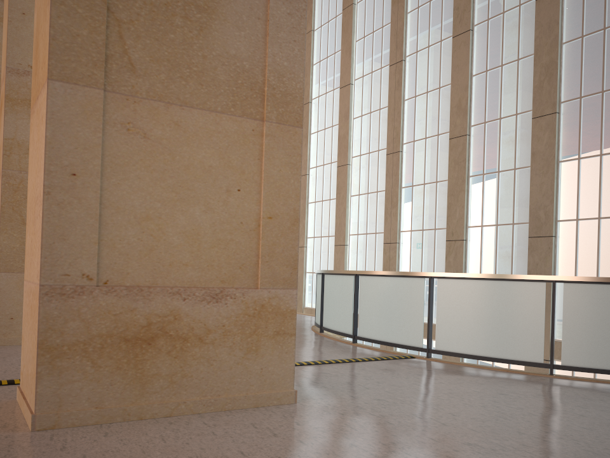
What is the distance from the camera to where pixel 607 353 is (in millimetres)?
9435

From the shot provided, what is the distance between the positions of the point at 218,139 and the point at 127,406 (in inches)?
126

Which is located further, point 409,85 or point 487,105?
point 409,85

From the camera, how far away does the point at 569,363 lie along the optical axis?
31.7 ft

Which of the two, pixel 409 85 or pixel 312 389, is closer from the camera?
pixel 312 389

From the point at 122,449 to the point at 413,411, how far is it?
3519 mm

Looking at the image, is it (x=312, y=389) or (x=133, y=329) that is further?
(x=312, y=389)

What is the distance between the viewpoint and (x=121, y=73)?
6.17m

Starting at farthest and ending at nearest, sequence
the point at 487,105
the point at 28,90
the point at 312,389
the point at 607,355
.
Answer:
the point at 487,105 → the point at 28,90 → the point at 607,355 → the point at 312,389

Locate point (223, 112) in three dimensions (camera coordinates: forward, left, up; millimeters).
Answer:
(6781, 970, 1379)

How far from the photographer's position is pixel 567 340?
972cm

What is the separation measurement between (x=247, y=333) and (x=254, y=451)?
190cm

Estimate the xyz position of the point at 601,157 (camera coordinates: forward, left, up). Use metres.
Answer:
(15.09, -7.83, 1.88)

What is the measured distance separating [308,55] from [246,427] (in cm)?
2466

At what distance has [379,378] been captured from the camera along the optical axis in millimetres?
8955

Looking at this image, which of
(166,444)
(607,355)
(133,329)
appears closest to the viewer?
(166,444)

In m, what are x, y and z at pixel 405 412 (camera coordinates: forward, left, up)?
(6.76, -1.23, -2.24)

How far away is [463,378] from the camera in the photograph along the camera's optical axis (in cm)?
928

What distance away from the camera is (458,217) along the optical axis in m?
19.0

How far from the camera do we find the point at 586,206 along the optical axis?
15350mm

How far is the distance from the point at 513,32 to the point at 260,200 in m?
14.2

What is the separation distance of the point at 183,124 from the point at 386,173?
651 inches

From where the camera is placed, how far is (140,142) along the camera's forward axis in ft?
20.5
